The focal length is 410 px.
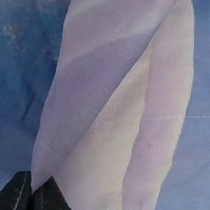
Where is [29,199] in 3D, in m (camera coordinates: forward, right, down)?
(0.112, -0.021, 0.026)

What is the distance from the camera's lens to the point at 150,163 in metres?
0.176

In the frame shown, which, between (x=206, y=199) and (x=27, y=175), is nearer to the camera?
(x=27, y=175)

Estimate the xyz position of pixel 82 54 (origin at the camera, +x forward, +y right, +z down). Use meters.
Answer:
(0.131, -0.007, -0.016)

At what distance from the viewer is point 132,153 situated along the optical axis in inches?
6.72

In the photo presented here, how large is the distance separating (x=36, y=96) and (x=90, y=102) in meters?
0.077

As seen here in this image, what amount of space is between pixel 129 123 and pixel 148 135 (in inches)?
0.42

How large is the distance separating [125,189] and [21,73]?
0.073m

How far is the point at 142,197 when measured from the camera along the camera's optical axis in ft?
0.578

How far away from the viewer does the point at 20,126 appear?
0.202 meters

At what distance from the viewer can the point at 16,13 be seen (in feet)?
0.619

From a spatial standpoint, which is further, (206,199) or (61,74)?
(206,199)

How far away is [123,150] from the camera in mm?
168

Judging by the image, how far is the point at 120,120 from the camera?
0.545 ft

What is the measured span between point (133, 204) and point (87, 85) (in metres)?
0.068

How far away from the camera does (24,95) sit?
0.198 metres
